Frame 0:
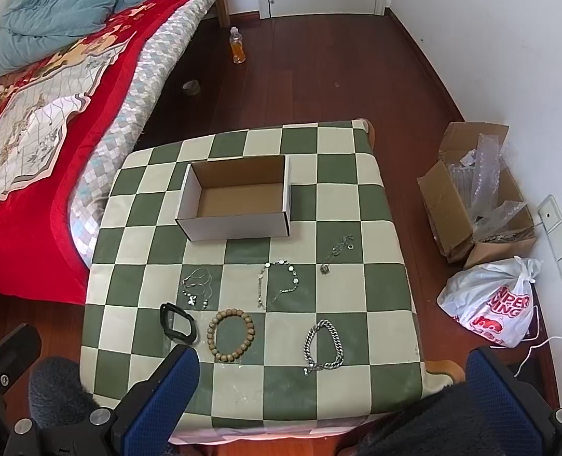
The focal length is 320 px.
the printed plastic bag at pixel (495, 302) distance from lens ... 0.649 meters
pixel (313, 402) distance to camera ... 0.377 meters
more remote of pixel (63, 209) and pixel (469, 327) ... Pixel (469, 327)
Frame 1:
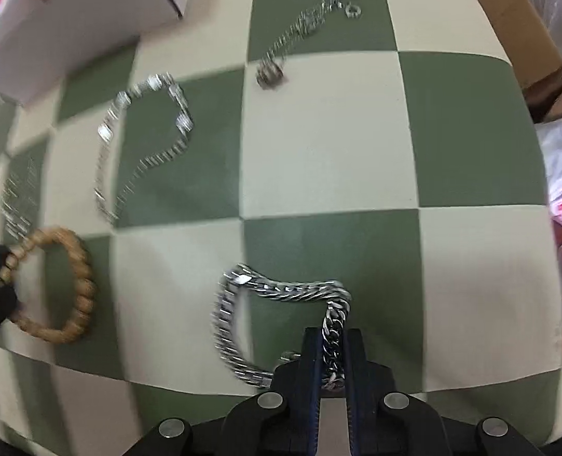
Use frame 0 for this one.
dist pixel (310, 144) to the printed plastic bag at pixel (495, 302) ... 0.588 meters
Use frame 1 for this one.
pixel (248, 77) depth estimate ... 0.143 meters
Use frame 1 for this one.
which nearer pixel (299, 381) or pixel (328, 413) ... Pixel (299, 381)
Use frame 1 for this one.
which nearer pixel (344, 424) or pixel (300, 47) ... Pixel (344, 424)
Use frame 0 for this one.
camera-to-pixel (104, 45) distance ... 1.090 meters
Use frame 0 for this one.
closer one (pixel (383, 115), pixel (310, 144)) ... Pixel (310, 144)
